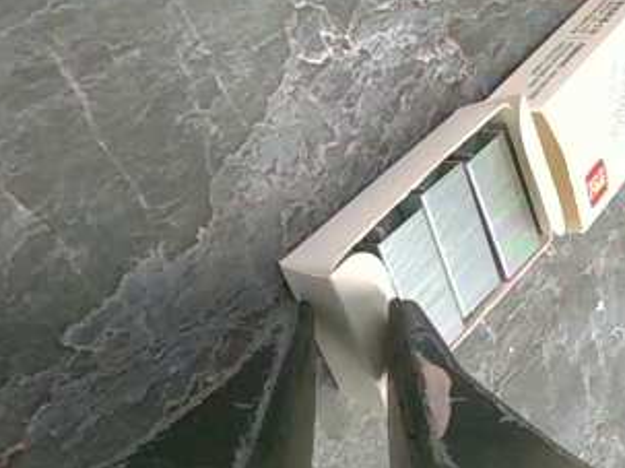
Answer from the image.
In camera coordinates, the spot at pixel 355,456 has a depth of 17 centimeters.
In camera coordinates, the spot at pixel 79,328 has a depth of 13 centimeters.
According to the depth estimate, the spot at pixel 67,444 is 13 centimeters from the camera.
